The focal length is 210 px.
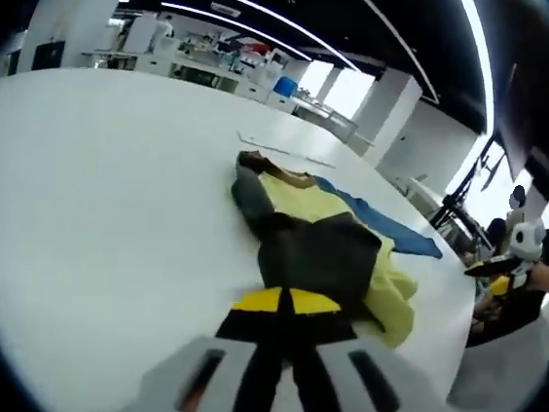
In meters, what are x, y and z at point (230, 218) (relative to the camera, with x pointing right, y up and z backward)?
(-0.050, -0.014, -0.226)

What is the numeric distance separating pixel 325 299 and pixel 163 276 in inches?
4.81

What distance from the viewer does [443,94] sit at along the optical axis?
2.877 m

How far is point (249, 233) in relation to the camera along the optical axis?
0.221 metres

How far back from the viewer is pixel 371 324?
169mm

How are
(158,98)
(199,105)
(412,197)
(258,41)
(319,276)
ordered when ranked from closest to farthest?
(319,276) → (158,98) → (199,105) → (412,197) → (258,41)

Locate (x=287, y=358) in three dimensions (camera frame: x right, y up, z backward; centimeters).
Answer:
(0.8, -11.5, -12.2)

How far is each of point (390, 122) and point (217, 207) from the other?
4630 mm

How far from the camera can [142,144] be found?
10.06 inches

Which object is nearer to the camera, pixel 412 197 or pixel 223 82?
pixel 412 197

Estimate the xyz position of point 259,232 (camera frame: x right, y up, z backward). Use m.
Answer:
(-0.016, -0.028, -0.221)

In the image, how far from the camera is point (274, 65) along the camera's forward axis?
2092 millimetres

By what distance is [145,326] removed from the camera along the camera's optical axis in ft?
0.332

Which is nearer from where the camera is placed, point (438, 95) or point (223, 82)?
point (223, 82)

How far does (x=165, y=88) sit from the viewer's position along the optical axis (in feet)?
1.815

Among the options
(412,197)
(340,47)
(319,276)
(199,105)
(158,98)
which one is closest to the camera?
(319,276)

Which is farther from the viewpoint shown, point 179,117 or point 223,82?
point 223,82

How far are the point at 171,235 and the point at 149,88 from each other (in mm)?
598

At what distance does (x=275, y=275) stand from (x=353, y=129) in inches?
112.72

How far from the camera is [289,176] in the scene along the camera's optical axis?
1.136 ft

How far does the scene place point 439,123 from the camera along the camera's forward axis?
3437 mm

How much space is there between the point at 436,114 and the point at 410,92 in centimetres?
106.4

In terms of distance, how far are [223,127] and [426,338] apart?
1.849 ft
